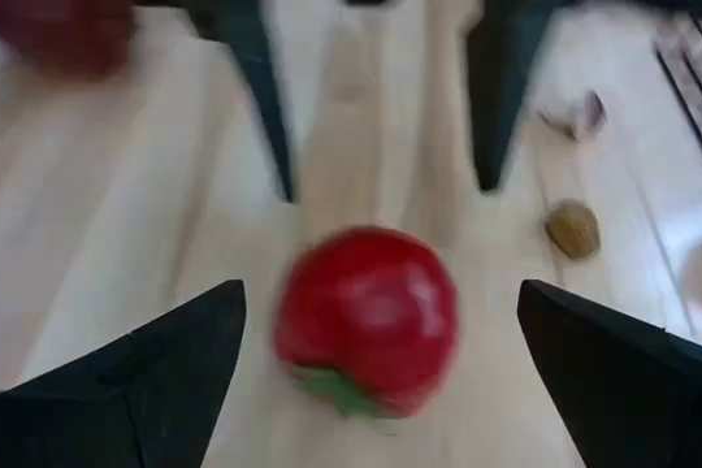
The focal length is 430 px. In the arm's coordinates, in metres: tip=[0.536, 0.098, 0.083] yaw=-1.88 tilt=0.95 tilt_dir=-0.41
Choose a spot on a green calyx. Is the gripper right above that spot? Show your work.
Green calyx: at (326, 384)
Where the gripper would land: (382, 326)
Gap right in the picture ≈ -0.014 m
Gap up in the picture ≈ -0.012 m
Picture right, in the arm's axes = (cos(yaw), sin(yaw)) = (cos(-1.88), sin(-1.88)) = (-0.304, -0.953)
Picture up, in the arm's axes = (-sin(yaw), cos(yaw)) = (0.953, -0.304)
Move = gap right × picture right + gap up × picture up = -0.014 × (-0.304, -0.953) + (-0.012) × (0.953, -0.304) = (-0.007, 0.017) m
New position = tip + move = (0.536, 0.098) + (-0.007, 0.017) = (0.529, 0.115) m
Length of the move = √((-0.007)² + 0.017²) = 0.018 m
Lined up (within 0.02 m)? 0.018 < 0.02, so yes
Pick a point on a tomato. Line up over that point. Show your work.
Tomato: at (368, 320)
Where the gripper would land: (382, 326)
Gap right in the picture ≈ -0.005 m
Gap up in the picture ≈ 0.002 m
Picture right, in the arm's axes = (cos(yaw), sin(yaw)) = (cos(-1.88), sin(-1.88)) = (-0.304, -0.953)
Picture up, in the arm's axes = (-sin(yaw), cos(yaw)) = (0.953, -0.304)
Move = gap right × picture right + gap up × picture up = -0.005 × (-0.304, -0.953) + 0.002 × (0.953, -0.304) = (0.003, 0.004) m
New position = tip + move = (0.536, 0.098) + (0.003, 0.004) = (0.539, 0.102) m
Length of the move = √(0.003² + 0.004²) = 0.005 m
Lined up before the move (within 0.02 m)? 0.005 < 0.02, so yes
